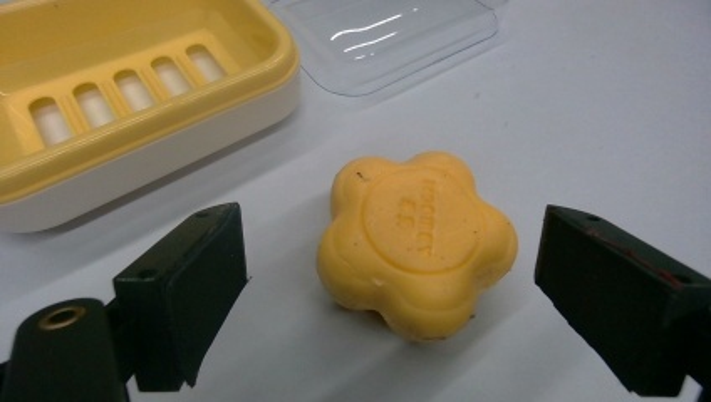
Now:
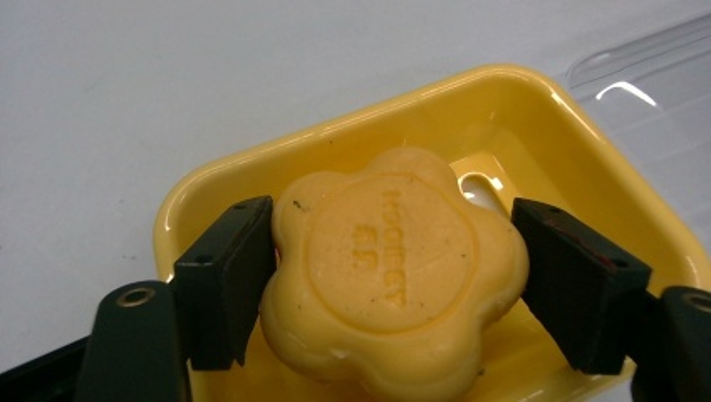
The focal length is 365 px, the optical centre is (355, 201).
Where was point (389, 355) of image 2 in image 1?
moved
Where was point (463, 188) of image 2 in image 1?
[190, 54]
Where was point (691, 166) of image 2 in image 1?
[356, 35]
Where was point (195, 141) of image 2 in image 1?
out of view
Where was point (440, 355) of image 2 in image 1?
moved
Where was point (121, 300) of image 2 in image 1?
on the gripper
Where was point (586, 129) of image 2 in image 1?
out of view
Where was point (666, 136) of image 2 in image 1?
[344, 21]
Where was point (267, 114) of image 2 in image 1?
hidden
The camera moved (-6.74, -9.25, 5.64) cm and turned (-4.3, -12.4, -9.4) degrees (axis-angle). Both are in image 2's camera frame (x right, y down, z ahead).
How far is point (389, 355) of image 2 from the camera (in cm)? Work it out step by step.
In image 1: it moved, so can't triangulate
Depth by eye ≈ 7.2 cm
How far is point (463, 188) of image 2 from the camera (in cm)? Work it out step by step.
In image 1: (190, 54)
Lens distortion: small
Without the rotation = (190, 54) rotated by (4.3, 12.4, 9.4) degrees = (301, 14)
Shift in y = 14 - 188 = -174 px
Pixels from centre = 14 - 201 = -187 px
Depth = (focal length × move down - pixels from centre × move ahead) / shift = (365 × (-9.25) - (-187) × 5.64) / (-174) = (-3376.25 - (-1054.68)) / (-174) = -2321.57 / (-174) = 13.3 cm
